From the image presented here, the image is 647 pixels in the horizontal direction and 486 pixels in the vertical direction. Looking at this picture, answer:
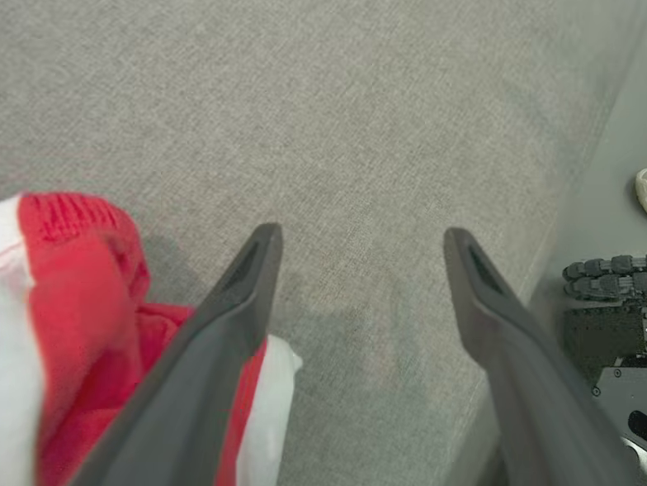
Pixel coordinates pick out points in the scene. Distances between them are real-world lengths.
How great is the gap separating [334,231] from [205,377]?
11.7 cm

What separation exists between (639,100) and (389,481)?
2.348 feet

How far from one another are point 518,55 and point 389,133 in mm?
100

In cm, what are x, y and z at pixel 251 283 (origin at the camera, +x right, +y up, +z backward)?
(-1.5, -0.8, -8.7)

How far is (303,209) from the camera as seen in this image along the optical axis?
180mm

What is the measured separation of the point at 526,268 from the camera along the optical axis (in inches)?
8.51

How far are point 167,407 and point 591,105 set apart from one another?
0.923 ft

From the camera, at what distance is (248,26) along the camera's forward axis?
0.189 m

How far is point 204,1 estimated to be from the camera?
7.39 inches

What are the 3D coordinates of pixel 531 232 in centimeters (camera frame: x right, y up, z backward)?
(11.5, 0.6, -21.6)

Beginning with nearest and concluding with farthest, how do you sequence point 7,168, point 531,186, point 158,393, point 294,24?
point 158,393 < point 7,168 < point 294,24 < point 531,186

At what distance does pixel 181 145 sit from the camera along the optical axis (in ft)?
0.571

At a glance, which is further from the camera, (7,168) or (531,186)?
(531,186)

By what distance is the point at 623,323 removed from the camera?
412 millimetres

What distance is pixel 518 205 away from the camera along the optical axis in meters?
0.212

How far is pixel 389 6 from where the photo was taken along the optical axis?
0.672ft

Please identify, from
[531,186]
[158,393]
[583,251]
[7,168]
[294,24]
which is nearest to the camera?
[158,393]

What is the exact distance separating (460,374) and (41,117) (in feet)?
0.725

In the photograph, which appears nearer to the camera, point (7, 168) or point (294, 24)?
point (7, 168)

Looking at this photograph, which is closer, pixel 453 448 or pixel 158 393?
pixel 158 393

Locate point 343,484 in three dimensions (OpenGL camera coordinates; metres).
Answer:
(0.009, -0.103, -0.176)

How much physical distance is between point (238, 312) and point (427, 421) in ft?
0.482

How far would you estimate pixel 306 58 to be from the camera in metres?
0.191
